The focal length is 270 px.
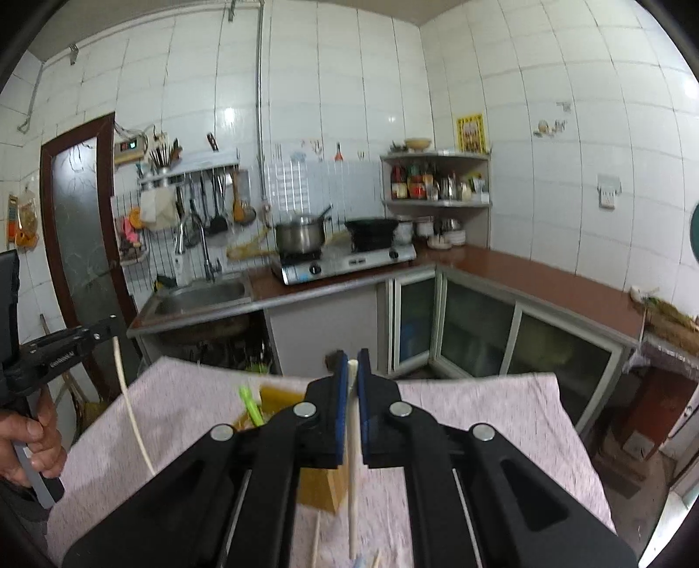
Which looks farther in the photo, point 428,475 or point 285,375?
point 285,375

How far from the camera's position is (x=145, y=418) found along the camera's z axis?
422mm

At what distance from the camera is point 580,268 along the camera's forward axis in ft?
3.583

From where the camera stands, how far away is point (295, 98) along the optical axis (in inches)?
53.22

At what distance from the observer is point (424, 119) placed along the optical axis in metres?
1.795

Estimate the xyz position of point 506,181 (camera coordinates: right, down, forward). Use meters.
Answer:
(1.004, -0.681, 1.426)

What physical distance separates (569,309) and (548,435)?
2.135 feet

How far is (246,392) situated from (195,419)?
0.250m

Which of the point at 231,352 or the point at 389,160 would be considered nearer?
the point at 231,352

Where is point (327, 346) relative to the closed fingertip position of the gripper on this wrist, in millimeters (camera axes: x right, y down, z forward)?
(-118, 262, 1197)

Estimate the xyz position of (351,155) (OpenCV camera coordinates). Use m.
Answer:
(0.005, -0.873, 1.632)

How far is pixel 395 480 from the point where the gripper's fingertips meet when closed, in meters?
0.347

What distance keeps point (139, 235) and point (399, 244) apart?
59.44 inches

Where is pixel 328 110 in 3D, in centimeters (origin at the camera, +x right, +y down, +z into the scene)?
(-14.2, -114.6, 146.8)

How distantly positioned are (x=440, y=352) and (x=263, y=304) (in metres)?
1.098

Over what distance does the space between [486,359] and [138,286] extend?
6.659 feet

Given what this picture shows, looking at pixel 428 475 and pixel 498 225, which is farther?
pixel 498 225

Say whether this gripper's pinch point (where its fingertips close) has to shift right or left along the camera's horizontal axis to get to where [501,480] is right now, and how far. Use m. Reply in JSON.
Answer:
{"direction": "right", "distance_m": 0.036}

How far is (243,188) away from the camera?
1350 mm

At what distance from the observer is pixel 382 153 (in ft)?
5.667

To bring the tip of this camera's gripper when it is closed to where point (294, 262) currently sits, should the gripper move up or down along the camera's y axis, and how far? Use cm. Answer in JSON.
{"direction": "up", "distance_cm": 14.7}

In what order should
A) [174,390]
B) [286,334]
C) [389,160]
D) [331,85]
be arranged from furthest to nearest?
[389,160]
[331,85]
[286,334]
[174,390]

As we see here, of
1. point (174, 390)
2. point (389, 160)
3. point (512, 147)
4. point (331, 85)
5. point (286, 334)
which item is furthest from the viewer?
point (389, 160)

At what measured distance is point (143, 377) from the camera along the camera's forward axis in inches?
21.56

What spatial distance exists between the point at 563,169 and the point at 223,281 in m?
1.992

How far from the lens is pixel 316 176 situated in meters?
1.574

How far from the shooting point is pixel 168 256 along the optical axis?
129.8cm
